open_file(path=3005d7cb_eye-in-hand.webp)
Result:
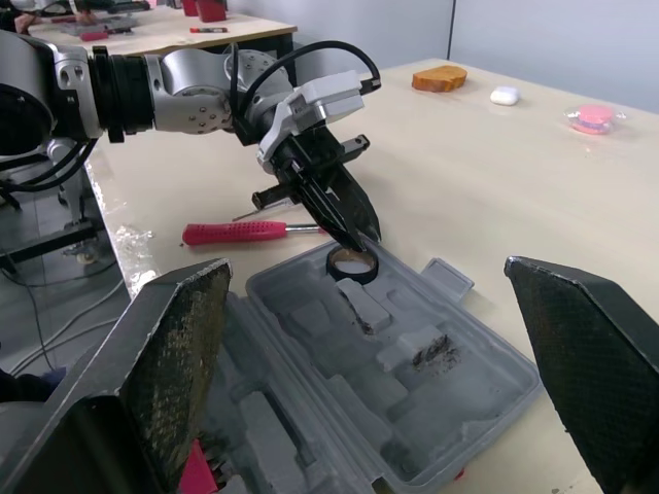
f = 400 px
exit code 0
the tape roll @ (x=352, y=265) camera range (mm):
343
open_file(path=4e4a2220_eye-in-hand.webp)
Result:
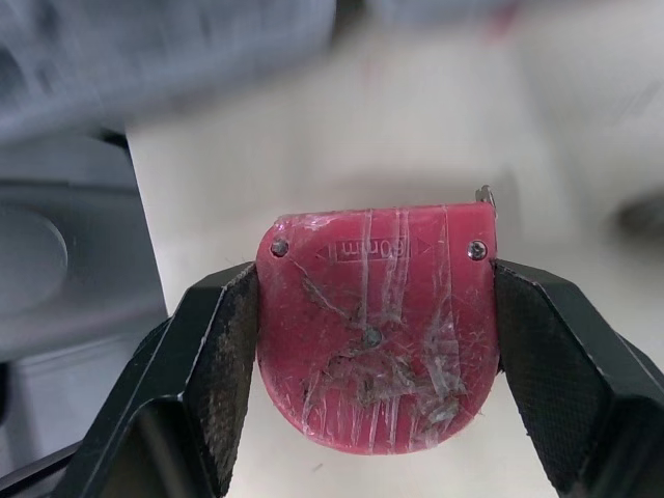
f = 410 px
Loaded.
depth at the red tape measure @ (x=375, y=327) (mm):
92
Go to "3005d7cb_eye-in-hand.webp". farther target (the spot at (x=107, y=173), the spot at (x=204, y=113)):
spot at (x=107, y=173)
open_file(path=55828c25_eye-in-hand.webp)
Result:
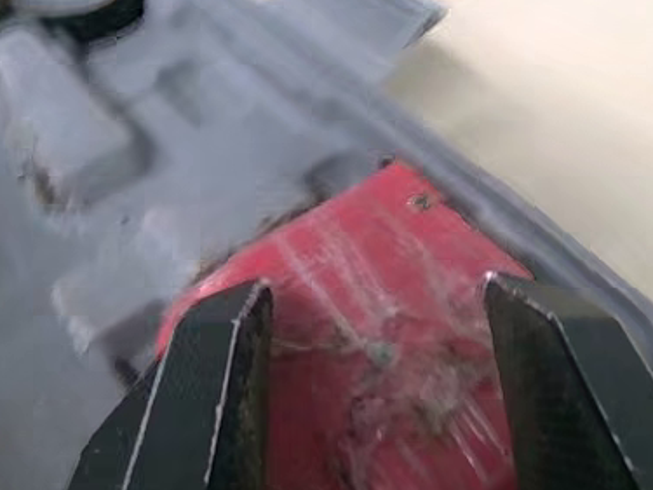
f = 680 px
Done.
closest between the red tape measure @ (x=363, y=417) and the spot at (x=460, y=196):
red tape measure @ (x=363, y=417)
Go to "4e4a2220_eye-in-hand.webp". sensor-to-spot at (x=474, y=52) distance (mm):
125
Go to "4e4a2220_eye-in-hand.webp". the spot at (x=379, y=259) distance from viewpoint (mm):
92
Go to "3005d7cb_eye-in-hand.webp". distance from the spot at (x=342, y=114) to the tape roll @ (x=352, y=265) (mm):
123
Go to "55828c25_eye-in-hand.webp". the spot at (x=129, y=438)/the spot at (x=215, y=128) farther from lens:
spot at (x=215, y=128)
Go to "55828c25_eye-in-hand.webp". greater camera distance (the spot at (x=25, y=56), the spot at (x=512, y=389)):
spot at (x=25, y=56)
